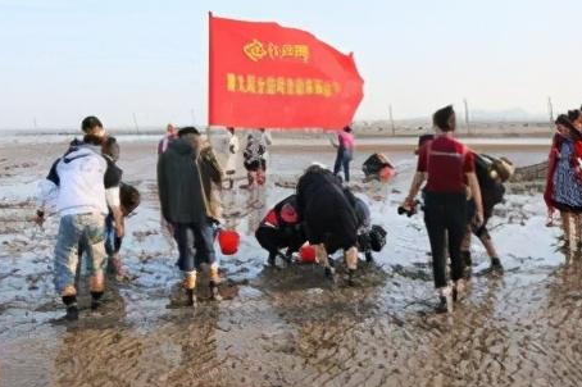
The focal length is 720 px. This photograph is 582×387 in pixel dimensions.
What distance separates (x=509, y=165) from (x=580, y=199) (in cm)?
86

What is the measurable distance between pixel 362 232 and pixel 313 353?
308 cm

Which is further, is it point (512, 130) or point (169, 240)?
point (512, 130)

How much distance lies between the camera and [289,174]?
21.7 m

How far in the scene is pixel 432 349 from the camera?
554cm

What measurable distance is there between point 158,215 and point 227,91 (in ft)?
17.0

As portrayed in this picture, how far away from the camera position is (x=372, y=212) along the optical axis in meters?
13.3

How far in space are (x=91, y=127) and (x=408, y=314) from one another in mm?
3379

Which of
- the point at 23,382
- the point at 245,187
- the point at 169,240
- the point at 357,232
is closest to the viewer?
the point at 23,382

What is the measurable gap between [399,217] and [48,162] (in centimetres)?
2210

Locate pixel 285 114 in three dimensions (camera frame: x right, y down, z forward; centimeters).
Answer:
(-7, -99, 900)

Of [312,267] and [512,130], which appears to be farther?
[512,130]

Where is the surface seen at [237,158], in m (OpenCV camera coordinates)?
(-1.18, -0.79, 16.06)

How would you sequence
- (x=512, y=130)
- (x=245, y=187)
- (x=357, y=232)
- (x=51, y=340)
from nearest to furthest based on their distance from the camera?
(x=51, y=340) → (x=357, y=232) → (x=245, y=187) → (x=512, y=130)

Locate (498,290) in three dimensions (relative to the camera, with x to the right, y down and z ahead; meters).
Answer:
(2.05, 0.95, 7.32)

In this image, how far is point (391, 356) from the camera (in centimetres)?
541

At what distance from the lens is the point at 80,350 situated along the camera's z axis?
224 inches

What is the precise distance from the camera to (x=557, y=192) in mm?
8421

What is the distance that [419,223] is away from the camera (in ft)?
38.5

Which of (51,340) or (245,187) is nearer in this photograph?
(51,340)

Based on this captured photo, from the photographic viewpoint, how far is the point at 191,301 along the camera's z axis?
7007 mm

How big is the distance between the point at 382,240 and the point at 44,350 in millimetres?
4551

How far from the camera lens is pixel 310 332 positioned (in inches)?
239
